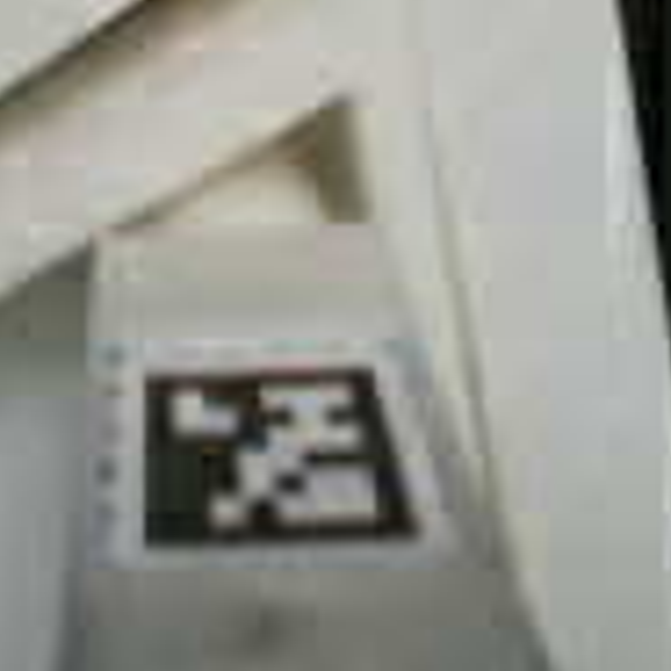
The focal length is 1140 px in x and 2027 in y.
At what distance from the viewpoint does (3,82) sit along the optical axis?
11.2 centimetres

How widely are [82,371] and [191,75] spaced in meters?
0.041

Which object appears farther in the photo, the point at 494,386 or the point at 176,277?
the point at 494,386

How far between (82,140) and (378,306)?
0.114 feet

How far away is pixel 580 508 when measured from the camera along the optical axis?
0.426ft

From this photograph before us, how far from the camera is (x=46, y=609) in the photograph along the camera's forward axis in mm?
152

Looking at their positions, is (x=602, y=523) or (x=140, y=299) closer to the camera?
(x=140, y=299)

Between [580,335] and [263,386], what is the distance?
0.049 m

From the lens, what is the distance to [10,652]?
152 mm

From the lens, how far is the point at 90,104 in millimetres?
115

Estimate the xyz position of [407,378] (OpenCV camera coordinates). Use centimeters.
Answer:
(0.6, 0.2, 8.9)

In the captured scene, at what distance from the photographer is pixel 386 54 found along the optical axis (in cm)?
11.5

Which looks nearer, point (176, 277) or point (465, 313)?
point (176, 277)

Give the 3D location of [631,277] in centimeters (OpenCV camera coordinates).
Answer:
(3.1, -0.4, 12.6)

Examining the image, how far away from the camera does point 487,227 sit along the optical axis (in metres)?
0.122

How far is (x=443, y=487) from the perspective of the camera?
80 millimetres

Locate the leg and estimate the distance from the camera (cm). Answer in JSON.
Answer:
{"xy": [277, 501], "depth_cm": 7.8}
